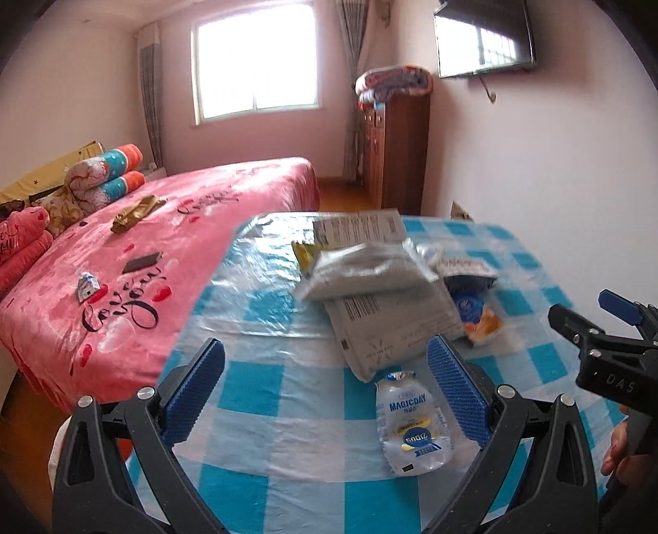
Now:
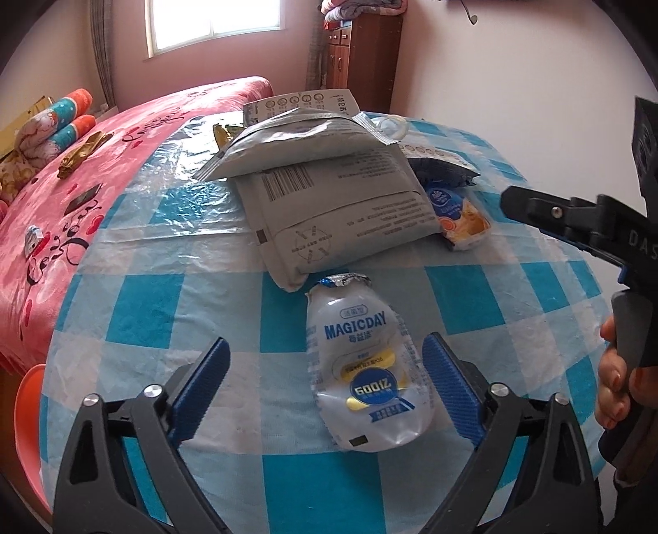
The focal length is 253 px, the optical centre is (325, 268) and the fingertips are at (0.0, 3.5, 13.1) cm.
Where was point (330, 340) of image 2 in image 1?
[392, 412]
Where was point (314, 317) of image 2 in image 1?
[382, 398]
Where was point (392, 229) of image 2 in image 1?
[431, 339]
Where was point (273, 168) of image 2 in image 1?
[352, 296]
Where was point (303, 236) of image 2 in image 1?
[374, 346]
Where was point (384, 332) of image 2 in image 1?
[424, 406]
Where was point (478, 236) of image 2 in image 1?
[493, 334]
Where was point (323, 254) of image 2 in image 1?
[387, 359]
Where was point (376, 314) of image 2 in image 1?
[420, 396]
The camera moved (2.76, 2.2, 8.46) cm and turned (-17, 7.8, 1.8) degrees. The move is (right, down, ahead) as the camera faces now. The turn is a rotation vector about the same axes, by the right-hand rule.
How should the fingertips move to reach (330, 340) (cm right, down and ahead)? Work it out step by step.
Same point in image 1: (392, 412)
Lens distortion: too large to triangulate
Estimated depth ≈ 11.4 cm
Right of the camera ≈ 0.2 cm
Down from the camera ≈ 3.4 cm
Offset = (right, down, depth) - fingertips = (0.2, 3.4, 11.4) - (0.0, 3.5, 13.1) = (0.2, -0.1, -1.7) cm
Is that point where the fingertips would close? yes
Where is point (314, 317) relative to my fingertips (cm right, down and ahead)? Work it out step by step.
Same point in image 1: (382, 398)
Lens distortion: too large to triangulate
Estimated depth ≈ 12.4 cm
Right of the camera = (x - centre x) × depth / focal length = (314 - 325) × 12.4 / 253 = -0.5 cm
Down from the camera = (y - centre y) × depth / focal length = (317 - 268) × 12.4 / 253 = 2.4 cm
Offset = (right, down, depth) - fingertips = (-0.5, 2.4, 12.4) - (0.0, 3.5, 13.1) = (-0.5, -1.1, -0.7) cm
Is that point where the fingertips would close? maybe
